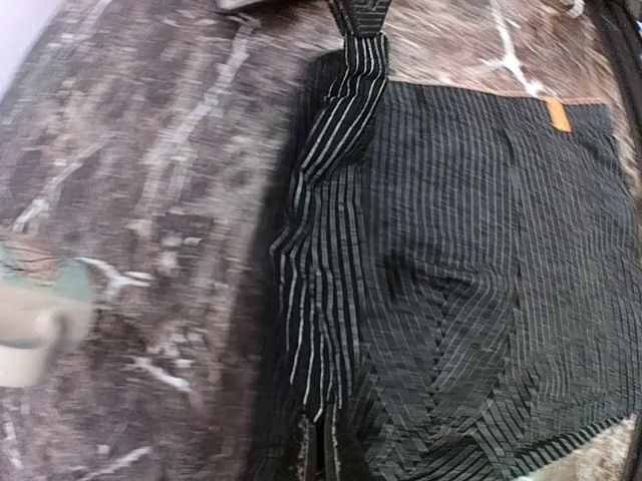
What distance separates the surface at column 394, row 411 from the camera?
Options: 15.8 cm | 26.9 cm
15.8 cm
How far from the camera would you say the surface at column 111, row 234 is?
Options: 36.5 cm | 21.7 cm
21.7 cm
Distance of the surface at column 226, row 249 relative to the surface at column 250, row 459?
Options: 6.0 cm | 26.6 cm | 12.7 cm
12.7 cm
